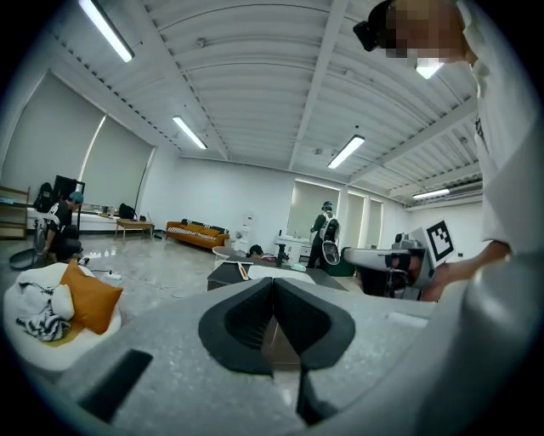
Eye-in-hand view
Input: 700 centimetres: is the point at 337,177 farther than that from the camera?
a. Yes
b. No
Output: b. No
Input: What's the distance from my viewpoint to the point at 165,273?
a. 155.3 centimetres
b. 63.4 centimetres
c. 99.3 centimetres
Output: a. 155.3 centimetres
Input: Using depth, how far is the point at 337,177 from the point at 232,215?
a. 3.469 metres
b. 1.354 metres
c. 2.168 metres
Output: a. 3.469 metres
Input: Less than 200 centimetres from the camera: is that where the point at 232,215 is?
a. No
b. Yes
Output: a. No
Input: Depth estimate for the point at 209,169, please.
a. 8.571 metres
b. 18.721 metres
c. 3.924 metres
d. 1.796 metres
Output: c. 3.924 metres
